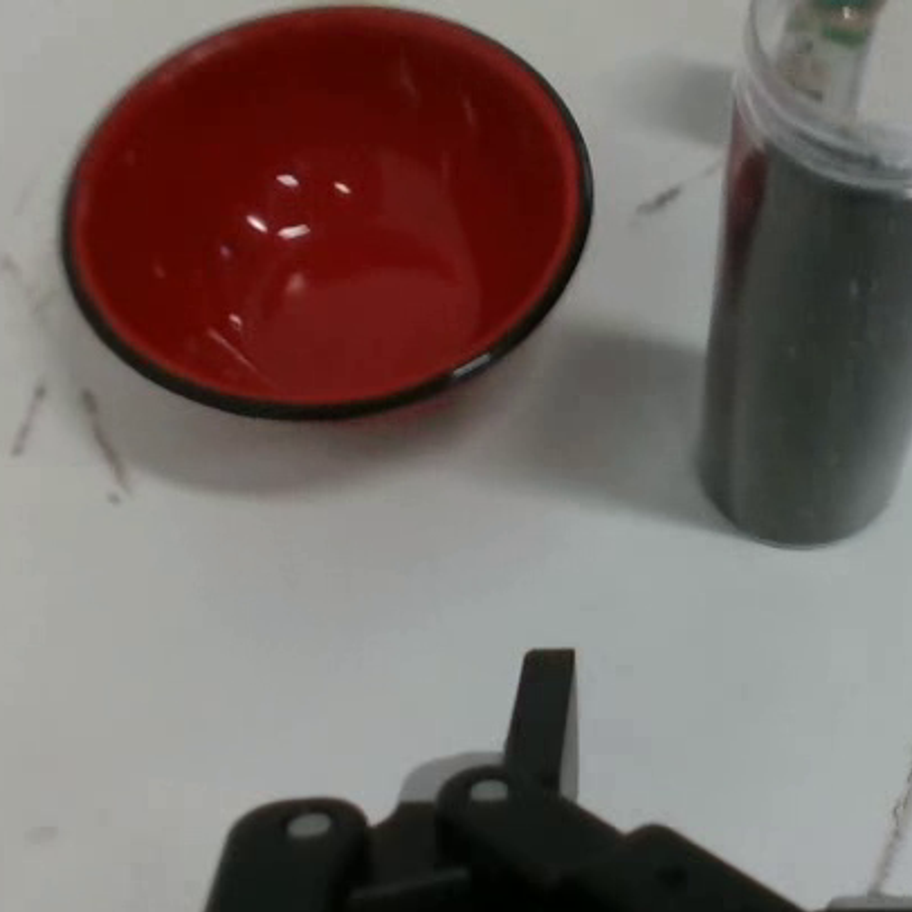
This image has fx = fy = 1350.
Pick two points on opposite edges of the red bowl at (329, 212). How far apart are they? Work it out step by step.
Real span ≈ 15.2 cm
Edge pixels: (66, 212), (589, 212)
Apparent span = 589 - 66 = 523 px
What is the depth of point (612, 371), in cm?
45.2
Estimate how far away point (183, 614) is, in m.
0.408
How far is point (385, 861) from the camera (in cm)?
13.3
